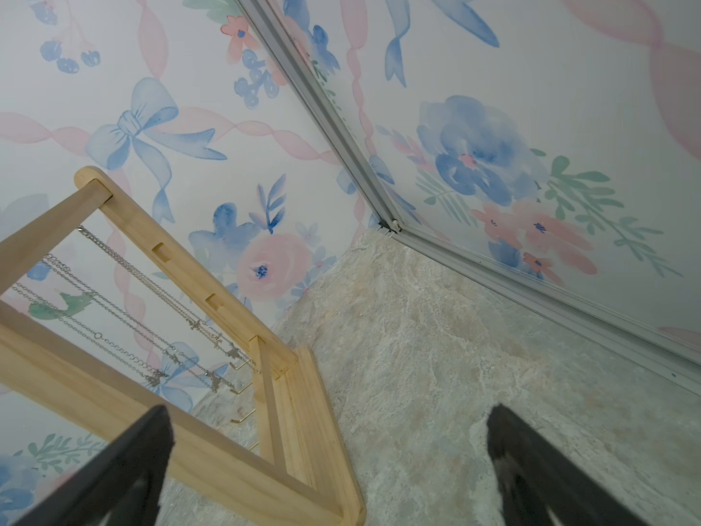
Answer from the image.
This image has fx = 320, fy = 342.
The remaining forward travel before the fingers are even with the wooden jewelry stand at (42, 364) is 60 millimetres.
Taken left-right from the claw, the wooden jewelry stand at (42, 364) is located 153 millimetres to the left.
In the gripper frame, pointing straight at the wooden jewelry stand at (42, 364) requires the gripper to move down.
